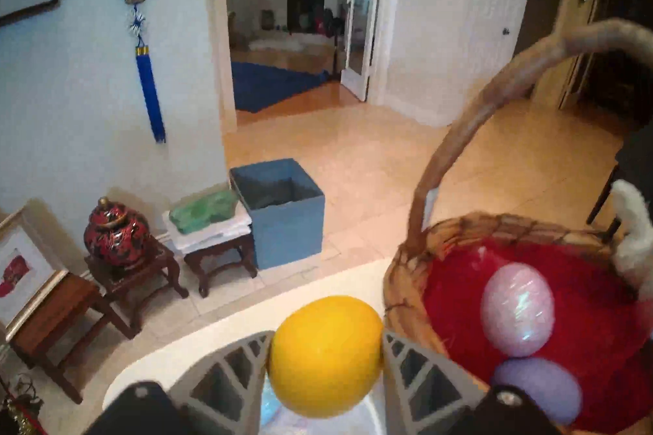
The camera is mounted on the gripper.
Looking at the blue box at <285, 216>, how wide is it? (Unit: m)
0.320 metres
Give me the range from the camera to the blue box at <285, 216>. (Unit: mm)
1279 millimetres
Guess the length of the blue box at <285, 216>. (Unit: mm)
519 millimetres
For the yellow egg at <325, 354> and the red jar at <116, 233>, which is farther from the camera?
the red jar
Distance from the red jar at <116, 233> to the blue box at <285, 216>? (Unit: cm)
60.9 centimetres
